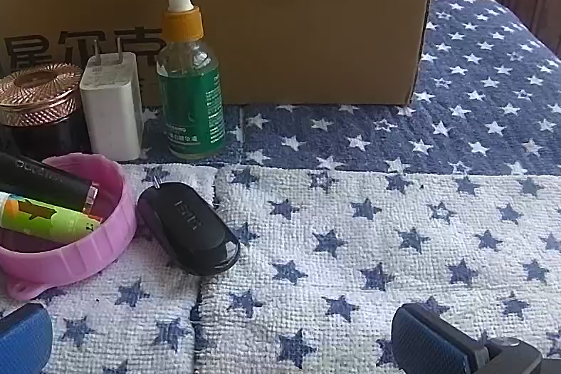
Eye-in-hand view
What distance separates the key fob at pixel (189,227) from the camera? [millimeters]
~224 millimeters
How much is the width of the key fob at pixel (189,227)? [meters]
~0.027 meters
